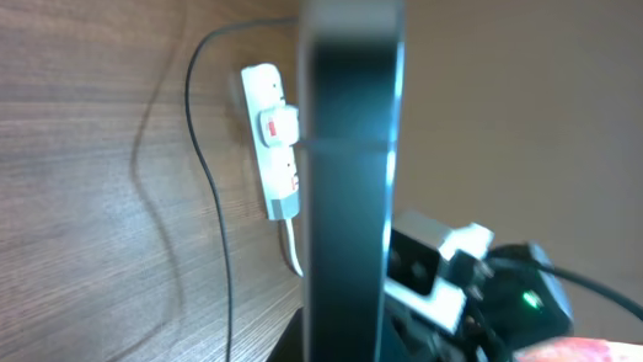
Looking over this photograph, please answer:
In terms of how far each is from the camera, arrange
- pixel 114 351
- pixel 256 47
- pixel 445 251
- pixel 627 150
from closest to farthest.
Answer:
1. pixel 445 251
2. pixel 114 351
3. pixel 256 47
4. pixel 627 150

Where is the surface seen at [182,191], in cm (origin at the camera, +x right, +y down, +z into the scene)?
(-14.2, 1.1, 41.5)

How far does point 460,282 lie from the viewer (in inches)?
9.37

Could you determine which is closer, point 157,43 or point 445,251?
point 445,251

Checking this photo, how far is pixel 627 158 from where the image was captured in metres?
0.693

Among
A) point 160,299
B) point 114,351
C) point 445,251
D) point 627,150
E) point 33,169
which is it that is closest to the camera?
point 445,251

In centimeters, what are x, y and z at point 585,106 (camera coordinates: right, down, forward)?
(48.6, -13.7, 70.9)

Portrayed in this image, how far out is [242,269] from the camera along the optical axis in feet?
1.602

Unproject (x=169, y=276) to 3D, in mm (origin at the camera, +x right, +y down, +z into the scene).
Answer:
(-148, 93, 392)

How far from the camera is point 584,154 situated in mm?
722

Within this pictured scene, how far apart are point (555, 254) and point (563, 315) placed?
0.597 m

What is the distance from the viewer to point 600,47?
68.4 centimetres

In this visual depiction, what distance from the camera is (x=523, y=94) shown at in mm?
751

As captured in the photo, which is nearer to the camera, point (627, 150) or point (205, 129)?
point (205, 129)

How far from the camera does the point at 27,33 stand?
301mm

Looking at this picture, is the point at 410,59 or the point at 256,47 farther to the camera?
the point at 410,59

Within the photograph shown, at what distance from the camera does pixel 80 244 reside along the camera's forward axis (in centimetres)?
32.1

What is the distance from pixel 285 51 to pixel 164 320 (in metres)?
0.412

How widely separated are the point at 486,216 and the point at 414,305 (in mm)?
640

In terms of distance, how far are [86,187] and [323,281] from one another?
335 mm

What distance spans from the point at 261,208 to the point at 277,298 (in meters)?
0.126

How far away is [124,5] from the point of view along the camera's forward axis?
0.373 meters

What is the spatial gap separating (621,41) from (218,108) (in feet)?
2.273
